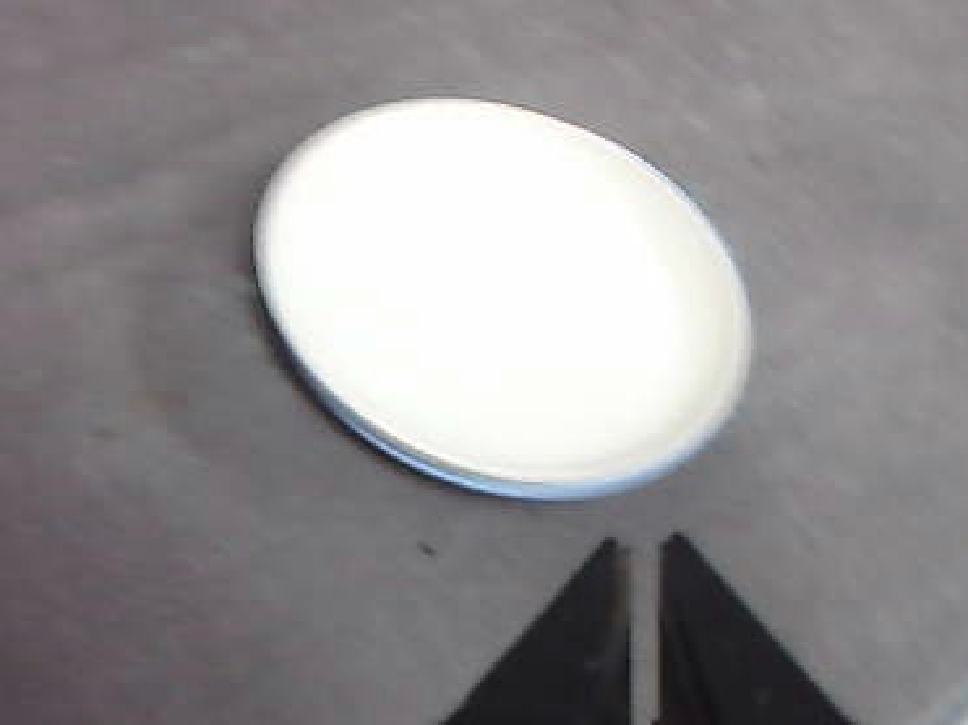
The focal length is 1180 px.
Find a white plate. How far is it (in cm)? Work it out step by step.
Location: (502, 290)
Edges: (255, 219), (745, 382)
Apparent size = sqrt((745 - 255)^2 + (382 - 219)^2) = 516 px
Physical size: about 21.4 cm
Distance = focal length * physical size / apparent size = 1180 * 21.4 / 516 = 48.9 cm
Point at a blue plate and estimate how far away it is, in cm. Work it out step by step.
Location: (536, 486)
Edges: (256, 214), (743, 386)
Apparent size = sqrt((743 - 256)^2 + (386 - 214)^2) = 516 px
Physical size: about 21.4 cm
Distance = focal length * physical size / apparent size = 1180 * 21.4 / 516 = 48.9 cm
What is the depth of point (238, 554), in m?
0.420
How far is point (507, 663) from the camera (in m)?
0.095
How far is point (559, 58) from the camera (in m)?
0.625
